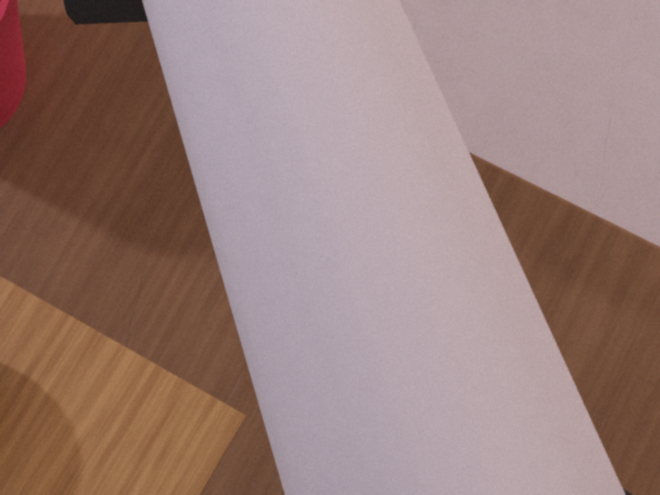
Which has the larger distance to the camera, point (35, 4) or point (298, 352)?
Farther: point (35, 4)
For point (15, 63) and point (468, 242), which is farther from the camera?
Point (15, 63) is the farther one.
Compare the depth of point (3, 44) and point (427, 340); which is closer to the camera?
That would be point (427, 340).
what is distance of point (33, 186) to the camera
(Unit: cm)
Looks like 81.1 centimeters.
